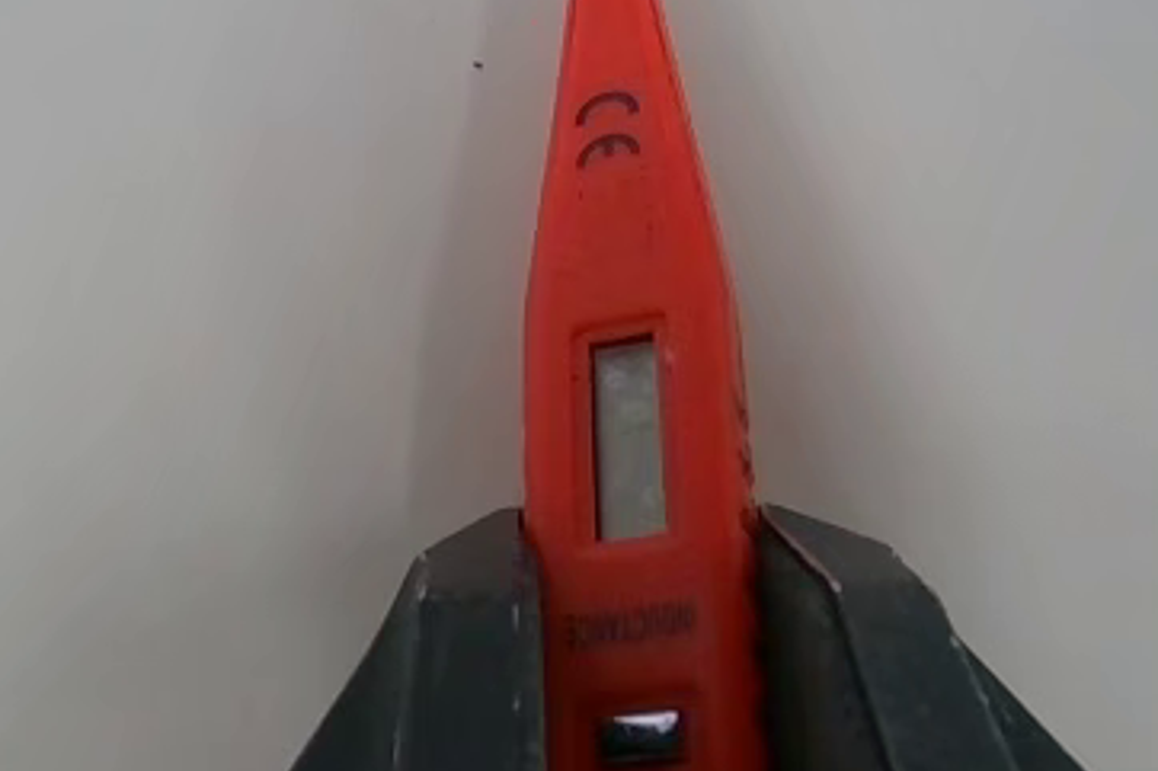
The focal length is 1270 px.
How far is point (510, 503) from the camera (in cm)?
10.0
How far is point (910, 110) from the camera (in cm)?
11.6
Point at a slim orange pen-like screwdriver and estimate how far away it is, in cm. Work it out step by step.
Location: (625, 199)
Opposite edges: (522, 442), (745, 433)
Apparent size = √((745 - 522)² + (442 - 433)²) = 223 px
Physical size ≈ 1.7 cm
Depth = focal length × physical size / apparent size = 1270 × 1.7 / 223 = 9.7 cm
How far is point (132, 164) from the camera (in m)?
0.12
